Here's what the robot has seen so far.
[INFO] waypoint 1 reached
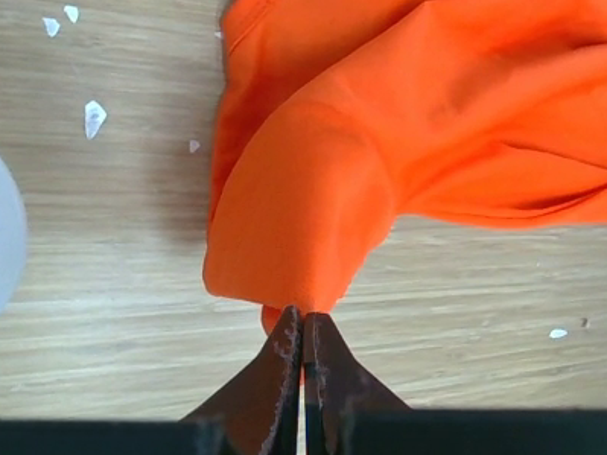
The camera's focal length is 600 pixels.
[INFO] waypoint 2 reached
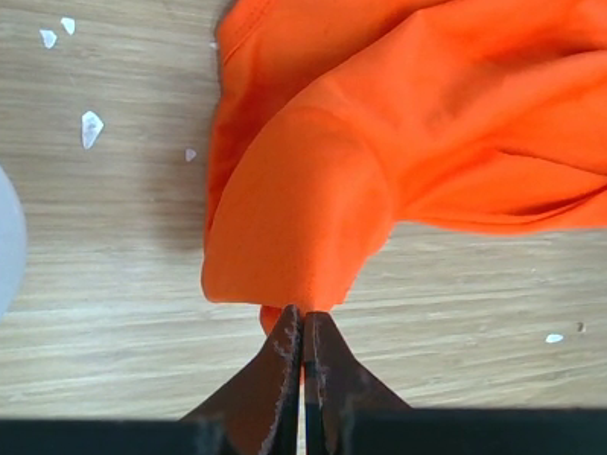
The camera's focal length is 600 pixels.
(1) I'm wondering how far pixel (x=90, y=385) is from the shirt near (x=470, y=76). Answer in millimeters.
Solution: 260 millimetres
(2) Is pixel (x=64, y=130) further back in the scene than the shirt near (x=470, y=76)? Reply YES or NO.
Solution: NO
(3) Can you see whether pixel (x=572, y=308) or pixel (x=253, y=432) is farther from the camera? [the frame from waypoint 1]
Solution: pixel (x=572, y=308)
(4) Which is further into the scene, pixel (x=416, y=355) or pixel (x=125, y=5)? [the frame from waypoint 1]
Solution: pixel (x=416, y=355)
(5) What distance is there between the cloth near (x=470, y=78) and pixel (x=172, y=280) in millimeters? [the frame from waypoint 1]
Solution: 196 millimetres
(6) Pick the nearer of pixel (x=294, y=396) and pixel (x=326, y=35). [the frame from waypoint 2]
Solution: pixel (x=294, y=396)
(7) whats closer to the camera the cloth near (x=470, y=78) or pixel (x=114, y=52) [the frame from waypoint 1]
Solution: pixel (x=114, y=52)
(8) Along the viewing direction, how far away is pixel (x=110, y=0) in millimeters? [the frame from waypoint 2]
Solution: 269 millimetres
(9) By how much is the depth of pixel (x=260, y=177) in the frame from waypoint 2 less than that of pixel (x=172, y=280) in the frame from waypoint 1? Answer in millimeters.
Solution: 41 millimetres
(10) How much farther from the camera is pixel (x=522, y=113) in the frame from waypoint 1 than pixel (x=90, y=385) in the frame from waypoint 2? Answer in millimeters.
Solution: 64 millimetres
